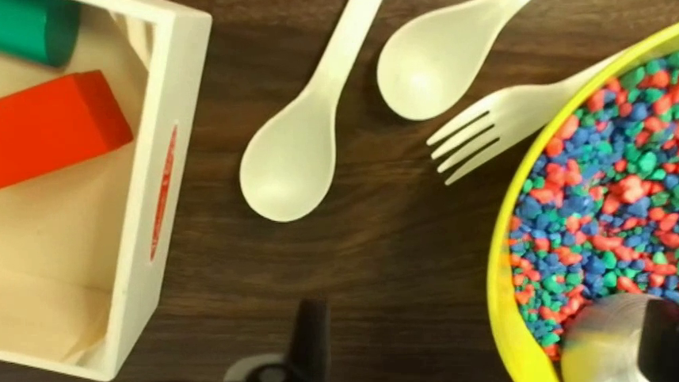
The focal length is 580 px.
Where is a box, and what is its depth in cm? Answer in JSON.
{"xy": [11, 274], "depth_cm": 25.7}
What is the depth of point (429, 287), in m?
0.280
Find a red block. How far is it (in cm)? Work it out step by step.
Pixel: (54, 126)
Edges: (12, 95), (39, 175)
Size in pixels = sqrt((39 - 12)^2 + (175 - 95)^2) = 84 px
True size: about 2.9 cm
Distance = focal length * true size / size in pixels = 580 * 2.9 / 84 = 20.0 cm
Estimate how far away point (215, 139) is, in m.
0.247
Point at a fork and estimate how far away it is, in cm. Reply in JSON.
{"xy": [518, 108], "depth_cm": 24.7}
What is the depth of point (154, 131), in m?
0.185
